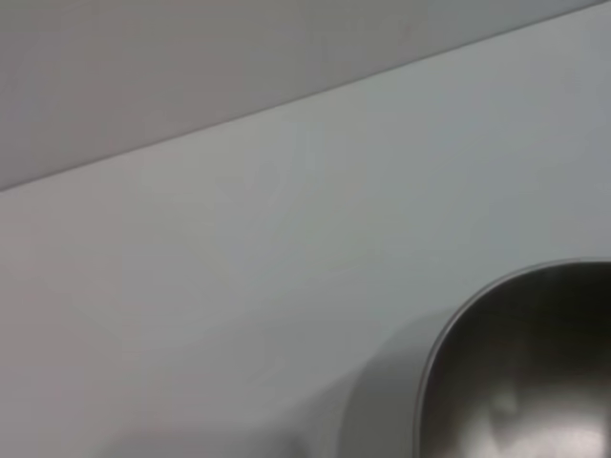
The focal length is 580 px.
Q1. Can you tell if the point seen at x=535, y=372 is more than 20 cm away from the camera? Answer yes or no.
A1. yes

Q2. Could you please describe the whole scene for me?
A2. A plain, pale surface fills most of the view, with a thin dark line running diagonally across the upper part. In the lower right corner there is a rounded, metallic-looking object with a dark, smooth inside, only partly in view. Soft shadows fall on the surface near the bottom.

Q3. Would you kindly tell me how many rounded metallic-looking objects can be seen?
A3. There is one rounded metallic-looking object in view.

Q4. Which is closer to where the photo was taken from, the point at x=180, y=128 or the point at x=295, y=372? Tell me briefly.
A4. It looks like the point at x=295, y=372 is nearer.

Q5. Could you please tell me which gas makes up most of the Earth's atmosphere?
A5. Nitrogen gas

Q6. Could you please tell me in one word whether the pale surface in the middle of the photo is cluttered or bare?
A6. Bare

